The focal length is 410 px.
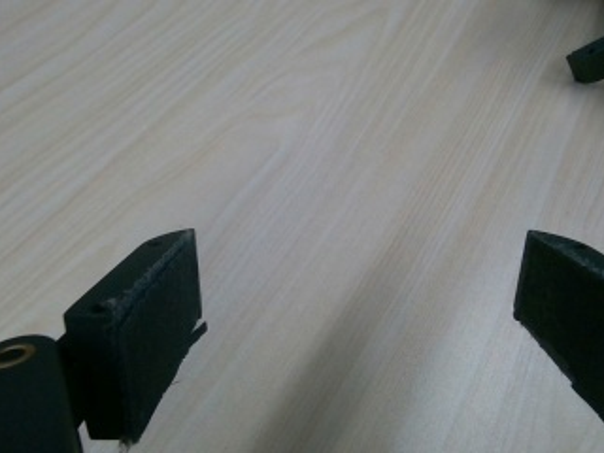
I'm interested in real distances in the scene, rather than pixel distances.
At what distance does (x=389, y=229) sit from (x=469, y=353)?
6.1cm

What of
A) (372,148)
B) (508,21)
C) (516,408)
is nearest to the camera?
(516,408)

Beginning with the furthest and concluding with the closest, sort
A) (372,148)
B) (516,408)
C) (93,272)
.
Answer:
(372,148), (93,272), (516,408)

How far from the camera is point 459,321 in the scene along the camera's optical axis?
164 mm

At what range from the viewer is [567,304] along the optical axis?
0.251ft

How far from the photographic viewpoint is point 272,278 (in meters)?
0.172

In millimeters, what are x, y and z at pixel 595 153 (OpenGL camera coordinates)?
(154, 38, -205)

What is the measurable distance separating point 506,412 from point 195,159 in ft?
0.559

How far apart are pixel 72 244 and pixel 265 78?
126 millimetres

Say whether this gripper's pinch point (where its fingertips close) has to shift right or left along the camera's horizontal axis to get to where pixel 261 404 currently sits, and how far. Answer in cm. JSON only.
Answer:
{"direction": "left", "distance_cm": 3.0}

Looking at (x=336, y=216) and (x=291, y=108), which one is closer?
(x=336, y=216)

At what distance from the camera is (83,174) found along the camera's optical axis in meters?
0.194

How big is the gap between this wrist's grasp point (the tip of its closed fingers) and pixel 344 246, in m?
0.066

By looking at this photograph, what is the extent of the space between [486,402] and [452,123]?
0.137 meters

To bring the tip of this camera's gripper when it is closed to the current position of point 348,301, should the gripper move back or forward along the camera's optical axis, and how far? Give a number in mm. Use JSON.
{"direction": "forward", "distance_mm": 55}

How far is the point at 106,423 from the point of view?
0.067 m

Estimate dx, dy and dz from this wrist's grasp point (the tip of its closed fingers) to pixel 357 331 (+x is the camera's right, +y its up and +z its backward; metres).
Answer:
(0.007, -0.034, -0.049)

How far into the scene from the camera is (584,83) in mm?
229

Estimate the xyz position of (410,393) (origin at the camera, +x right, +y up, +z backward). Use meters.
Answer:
(0.041, -0.063, -0.151)

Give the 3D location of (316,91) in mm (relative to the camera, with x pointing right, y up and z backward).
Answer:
(8, 73, -221)

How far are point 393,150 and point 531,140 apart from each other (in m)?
0.075

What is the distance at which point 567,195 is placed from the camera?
0.193 m

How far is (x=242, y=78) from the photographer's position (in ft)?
0.736

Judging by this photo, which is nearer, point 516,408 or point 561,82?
point 516,408

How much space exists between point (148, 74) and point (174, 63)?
0.62 inches

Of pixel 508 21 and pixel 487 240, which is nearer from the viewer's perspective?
pixel 487 240

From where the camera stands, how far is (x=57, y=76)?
22.2 centimetres
